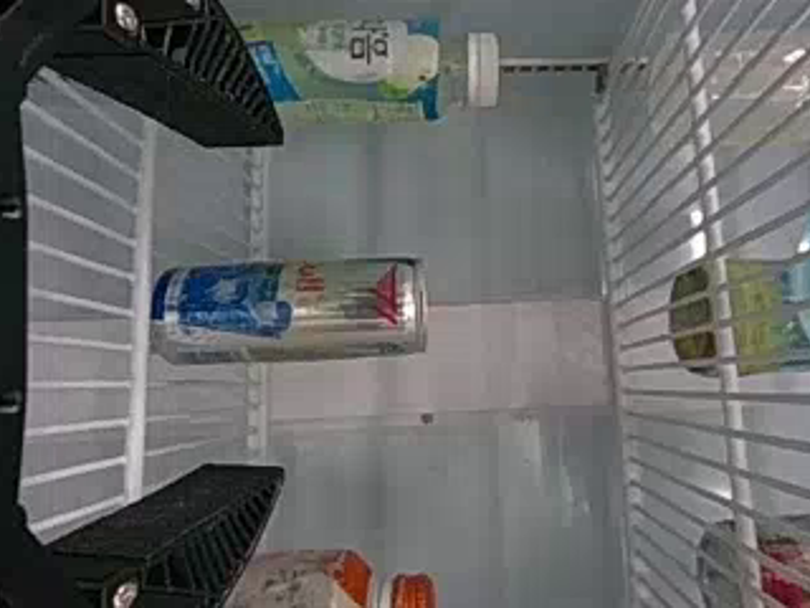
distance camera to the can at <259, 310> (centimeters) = 26
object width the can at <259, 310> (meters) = 0.05
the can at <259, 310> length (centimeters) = 13
